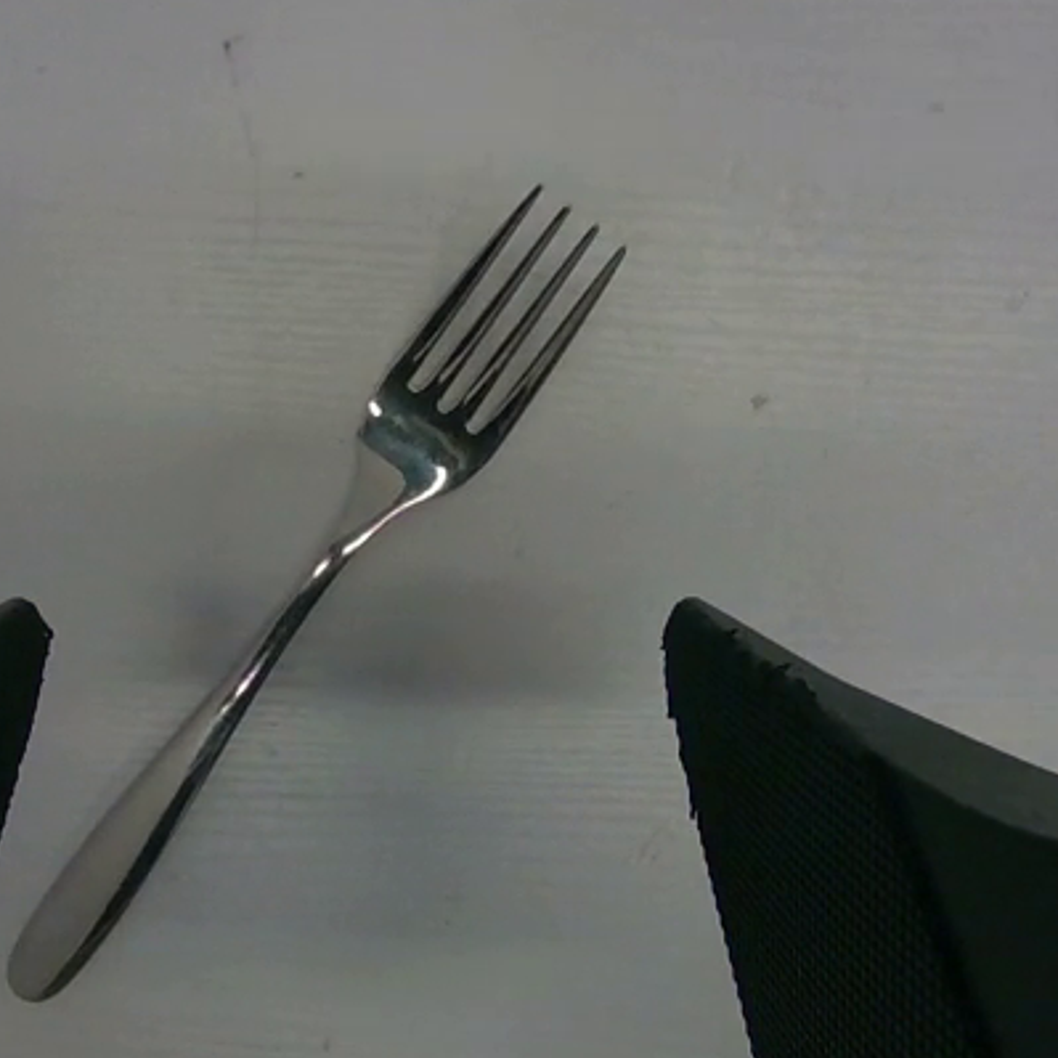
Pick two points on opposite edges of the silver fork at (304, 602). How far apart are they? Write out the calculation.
True size ≈ 17.0 cm
Edges: (24, 995), (500, 329)
Apparent size = √((500 - 24)² + (995 - 329)²) = 819 px
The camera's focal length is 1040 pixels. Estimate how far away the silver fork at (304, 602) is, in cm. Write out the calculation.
Depth = focal length · true size / apparent size = 1040 · 17.0 / 819 = 21.6 cm
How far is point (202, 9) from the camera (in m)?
0.198
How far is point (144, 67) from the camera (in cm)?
19.9
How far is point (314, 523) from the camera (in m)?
0.205
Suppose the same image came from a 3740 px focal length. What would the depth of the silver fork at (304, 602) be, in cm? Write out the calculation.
Depth = focal length · true size / apparent size = 3740 · 17.0 / 819 = 77.6 cm
